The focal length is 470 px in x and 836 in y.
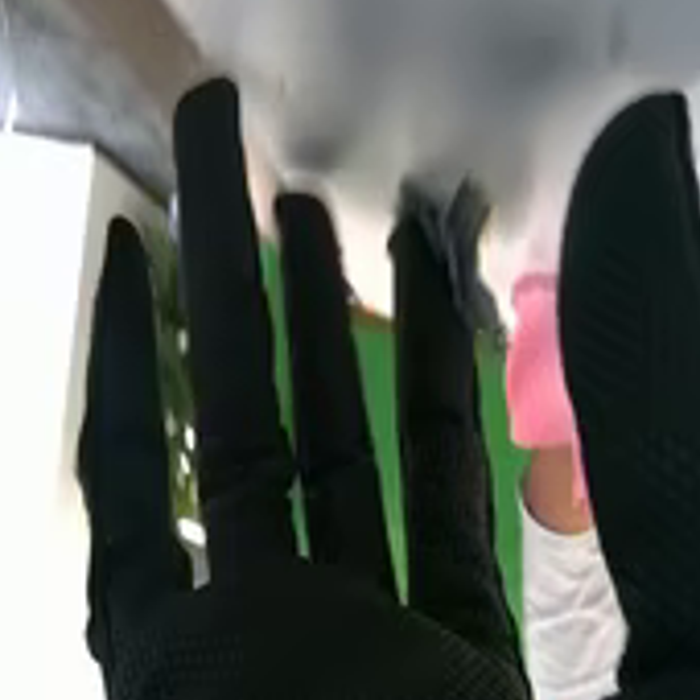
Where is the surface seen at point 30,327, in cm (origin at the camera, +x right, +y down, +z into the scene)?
(-146.0, -5.9, 200.7)

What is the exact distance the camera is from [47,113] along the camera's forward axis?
191.7 centimetres

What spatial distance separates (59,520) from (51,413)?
10.96 inches

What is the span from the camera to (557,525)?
0.58 metres

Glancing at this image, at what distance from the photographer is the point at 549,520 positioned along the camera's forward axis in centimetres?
59.2

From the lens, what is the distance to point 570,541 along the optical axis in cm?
57.4

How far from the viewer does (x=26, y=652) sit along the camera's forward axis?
1.92 meters

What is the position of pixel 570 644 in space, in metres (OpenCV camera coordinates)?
(0.264, 0.200, 0.576)

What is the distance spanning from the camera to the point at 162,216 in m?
2.29

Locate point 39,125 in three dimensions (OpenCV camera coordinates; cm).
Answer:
(-141.6, -57.7, 200.8)

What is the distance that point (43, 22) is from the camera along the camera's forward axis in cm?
154.2

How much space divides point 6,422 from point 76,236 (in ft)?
1.89

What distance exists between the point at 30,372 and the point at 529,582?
7.146 ft

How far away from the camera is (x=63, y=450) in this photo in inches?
78.39

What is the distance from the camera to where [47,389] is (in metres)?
1.98

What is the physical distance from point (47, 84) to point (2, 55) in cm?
15.8
